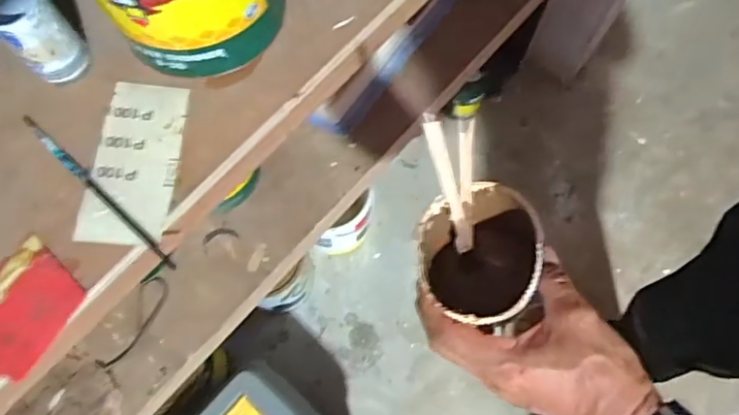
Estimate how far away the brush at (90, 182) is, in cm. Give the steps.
Opposite edges: (23, 116), (175, 267)
Physical span across the line of sight ≈ 18.7 cm
Apparent span = √((175 − 23)² + (267 − 116)²) = 214 px
Focal length ≈ 550 px
Distance = focal length × physical span ÷ apparent span = 550 × 18.7 ÷ 214 = 48.1 cm
